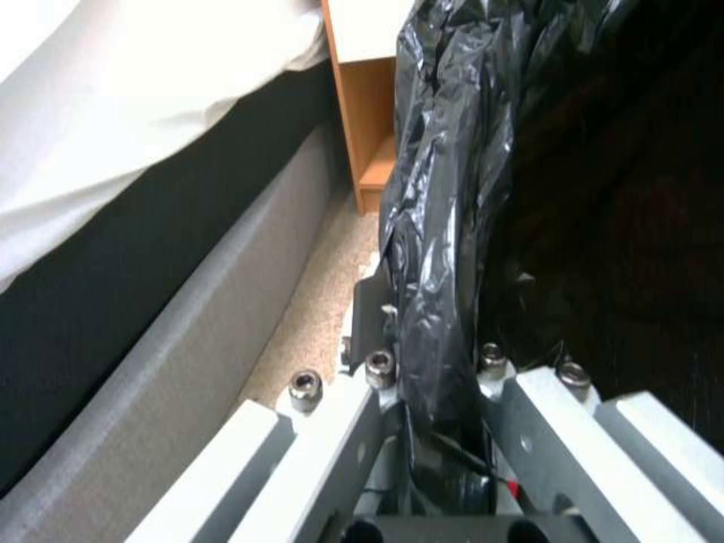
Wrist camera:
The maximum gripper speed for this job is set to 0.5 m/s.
**Which lies at the greater depth: point (27, 434) or the spot at (445, 188)? Tell me briefly.**
I'd go with point (27, 434).

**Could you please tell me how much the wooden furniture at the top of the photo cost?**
Sorry, the photo can't show that.

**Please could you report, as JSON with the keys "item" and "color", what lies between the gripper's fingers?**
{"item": "crinkled plastic, like a bag", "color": "black"}

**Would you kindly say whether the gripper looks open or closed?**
It looks open.

**From the camera, how far is point (72, 90)? Tell me briefly.**
0.337m or so.

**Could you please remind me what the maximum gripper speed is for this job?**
The maximum gripper speed for this job is 0.5 m/s.

**Measure how far point (72, 90) and the spot at (445, 188) are from each other. Tell me briefly.**
Just about 0.394m.

